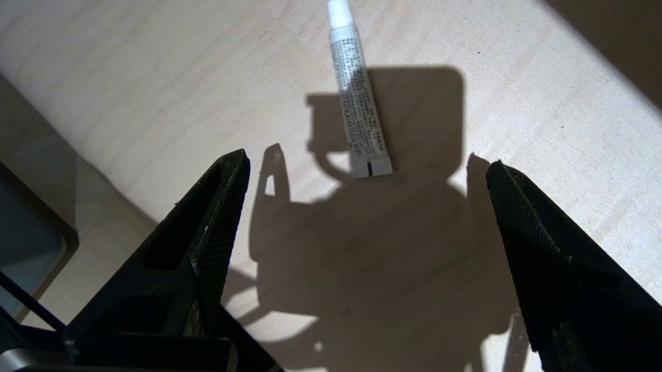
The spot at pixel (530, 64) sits 14.9 centimetres from the camera.
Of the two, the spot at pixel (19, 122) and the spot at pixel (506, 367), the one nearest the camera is the spot at pixel (506, 367).
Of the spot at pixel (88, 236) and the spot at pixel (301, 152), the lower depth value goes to the spot at pixel (301, 152).
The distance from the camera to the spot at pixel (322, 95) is 16.4 centimetres.
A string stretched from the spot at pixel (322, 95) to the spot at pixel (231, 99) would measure 4.2 centimetres.
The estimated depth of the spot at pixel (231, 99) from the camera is 17.0 centimetres.
